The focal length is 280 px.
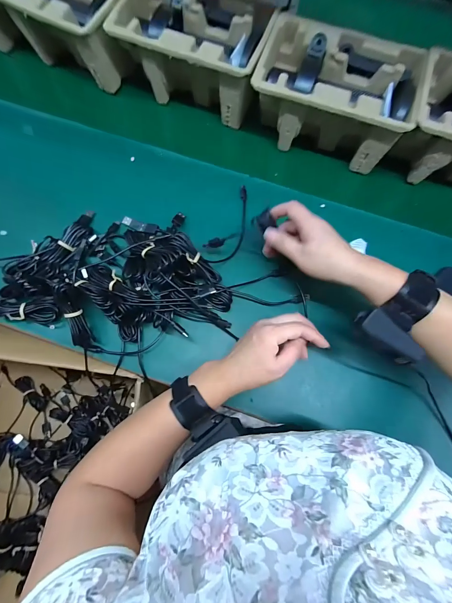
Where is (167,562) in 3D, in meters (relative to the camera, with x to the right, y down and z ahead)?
(-0.033, 0.149, 0.161)

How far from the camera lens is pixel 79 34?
40.3cm

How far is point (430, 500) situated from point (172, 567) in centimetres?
16.7

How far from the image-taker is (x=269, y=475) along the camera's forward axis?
211 mm

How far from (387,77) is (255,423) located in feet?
1.719

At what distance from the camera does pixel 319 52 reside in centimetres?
41.3

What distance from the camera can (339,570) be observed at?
153 mm

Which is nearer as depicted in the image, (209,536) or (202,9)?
(209,536)

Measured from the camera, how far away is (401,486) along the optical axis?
0.191 m

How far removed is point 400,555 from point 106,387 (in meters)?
0.596

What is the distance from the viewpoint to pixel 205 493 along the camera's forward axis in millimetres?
202

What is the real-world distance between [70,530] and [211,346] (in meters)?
0.237

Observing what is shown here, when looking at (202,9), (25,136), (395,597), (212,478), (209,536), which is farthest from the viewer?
(25,136)

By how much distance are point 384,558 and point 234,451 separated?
0.365 feet

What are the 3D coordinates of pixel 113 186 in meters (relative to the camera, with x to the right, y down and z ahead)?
(-0.202, -0.206, 0.505)

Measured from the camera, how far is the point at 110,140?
1.548 feet

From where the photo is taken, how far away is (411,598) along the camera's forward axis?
142 millimetres

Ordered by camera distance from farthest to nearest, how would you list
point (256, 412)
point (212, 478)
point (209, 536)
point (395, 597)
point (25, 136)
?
point (25, 136) > point (256, 412) > point (212, 478) > point (209, 536) > point (395, 597)

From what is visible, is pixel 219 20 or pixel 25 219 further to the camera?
pixel 25 219

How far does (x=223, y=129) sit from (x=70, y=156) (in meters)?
0.273

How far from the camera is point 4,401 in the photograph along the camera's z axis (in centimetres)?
63.5

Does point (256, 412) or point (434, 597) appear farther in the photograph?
point (256, 412)

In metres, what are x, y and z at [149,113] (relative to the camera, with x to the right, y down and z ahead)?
(-0.145, -0.356, 0.535)
